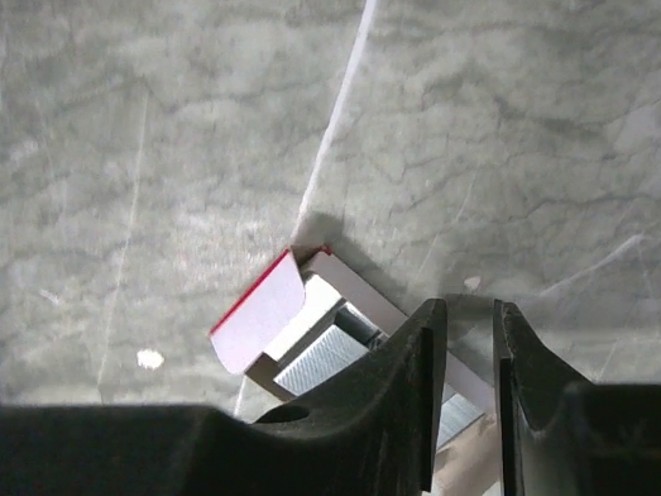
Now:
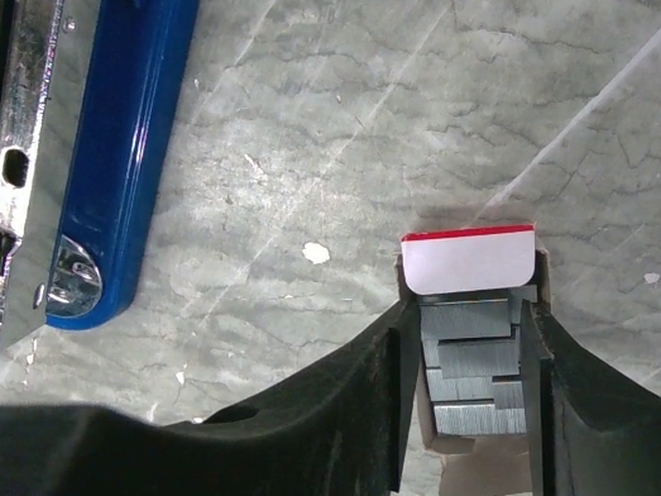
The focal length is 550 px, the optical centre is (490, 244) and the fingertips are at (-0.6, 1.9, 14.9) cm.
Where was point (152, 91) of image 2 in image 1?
out of view
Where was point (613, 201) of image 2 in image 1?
[396, 222]
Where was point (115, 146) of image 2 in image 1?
out of view
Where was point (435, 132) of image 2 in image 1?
[197, 213]
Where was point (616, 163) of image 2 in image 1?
[380, 185]
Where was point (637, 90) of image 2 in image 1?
[364, 107]
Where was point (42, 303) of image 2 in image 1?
out of view
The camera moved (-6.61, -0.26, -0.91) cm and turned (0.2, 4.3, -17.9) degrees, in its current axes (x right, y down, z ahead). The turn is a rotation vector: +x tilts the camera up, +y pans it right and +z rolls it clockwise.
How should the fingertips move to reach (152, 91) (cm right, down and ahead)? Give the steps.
In image 1: out of view, so can't triangulate
Depth ≈ 13.7 cm
Right of the camera = (x − centre x) × depth / focal length = (152 − 490) × 13.7 / 550 = -8.4 cm
Down from the camera = (y − centre y) × depth / focal length = (91 − 244) × 13.7 / 550 = -3.8 cm
From the fingertips = (right, down, depth) − fingertips = (-8.4, -3.8, 13.7) − (-0.6, 1.9, 14.9) = (-7.8, -5.7, -1.2) cm
Would closing now pinch that exact spot? no
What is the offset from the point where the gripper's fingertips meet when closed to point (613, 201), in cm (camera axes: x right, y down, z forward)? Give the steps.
In image 1: (396, 222)
Lens distortion: small
Without the rotation = (396, 222) rotated by (-0.2, -4.3, 17.9) degrees = (365, 189)
Disparity in x = 365 − 613 = -248 px
Pixels from centre = 365 − 490 = -125 px
Depth = (focal length × move right − pixels from centre × move ahead) / disparity = (550 × (-6.61) − (-125) × (-0.91)) / (-248) = (-3635.5 − 113.75) / (-248) = -3749.25 / (-248) = 15.1 cm
Right of the camera = (x − centre x) × depth / focal length = (613 − 490) × 15.1 / 550 = 3.4 cm
Down from the camera = (y − centre y) × depth / focal length = (201 − 244) × 15.1 / 550 = -1.2 cm
From the fingertips = (right, down, depth) − fingertips = (3.4, -1.2, 15.1) − (-0.6, 1.9, 14.9) = (4.0, -3.1, 0.2) cm
Would closing now pinch that exact spot? no
